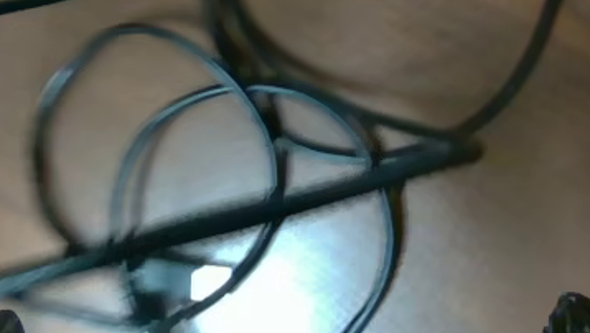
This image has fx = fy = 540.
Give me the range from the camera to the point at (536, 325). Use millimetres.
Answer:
185 millimetres or so.
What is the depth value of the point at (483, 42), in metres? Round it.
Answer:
Around 0.19 metres.
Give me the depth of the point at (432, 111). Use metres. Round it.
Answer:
The point at (432, 111) sits about 0.19 metres away.
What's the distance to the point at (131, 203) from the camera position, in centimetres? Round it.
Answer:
Depth: 23 centimetres.
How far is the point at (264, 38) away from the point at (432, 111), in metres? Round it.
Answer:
Roughly 0.07 metres.
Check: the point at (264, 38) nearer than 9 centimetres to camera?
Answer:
No
